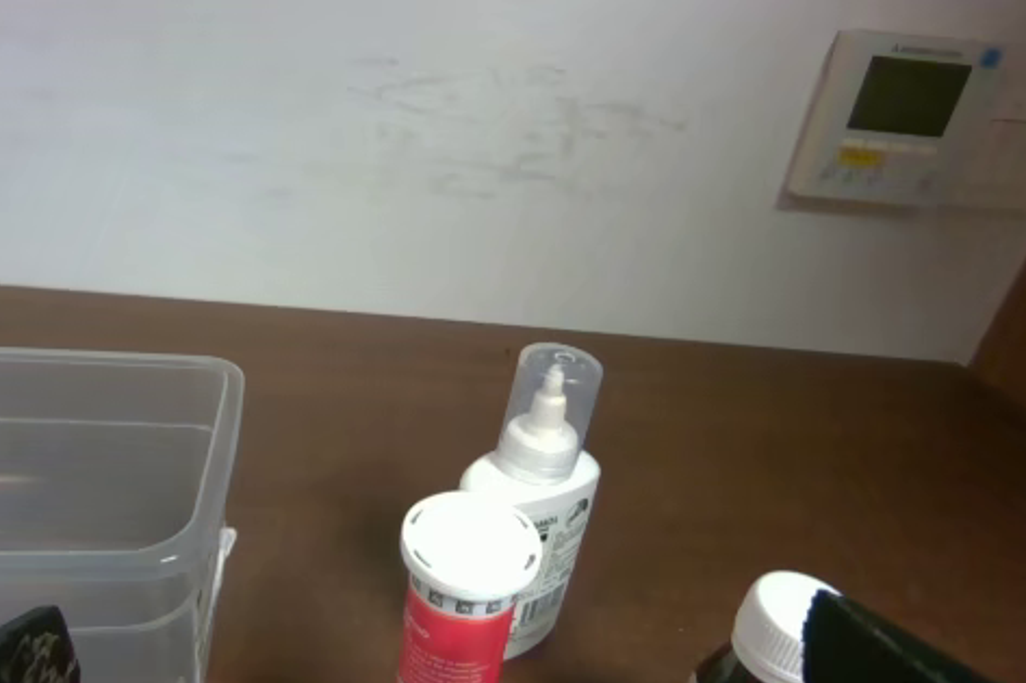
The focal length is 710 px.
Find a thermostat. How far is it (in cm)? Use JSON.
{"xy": [905, 96], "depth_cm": 53.1}
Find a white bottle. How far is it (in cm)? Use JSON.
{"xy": [539, 473], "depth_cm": 26.1}
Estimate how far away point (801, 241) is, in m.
0.595
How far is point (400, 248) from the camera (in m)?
0.604
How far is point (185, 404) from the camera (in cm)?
31.5
